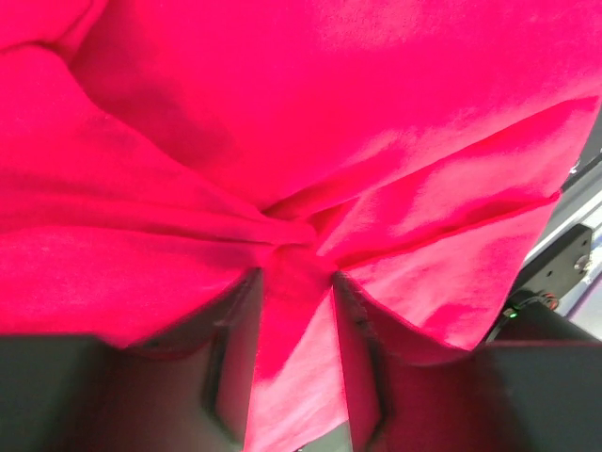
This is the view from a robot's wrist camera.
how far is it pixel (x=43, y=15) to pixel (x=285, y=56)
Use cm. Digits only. 6.9
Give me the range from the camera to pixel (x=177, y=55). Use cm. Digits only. 11.1
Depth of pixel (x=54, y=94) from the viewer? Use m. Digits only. 0.094
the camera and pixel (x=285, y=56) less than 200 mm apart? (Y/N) Y
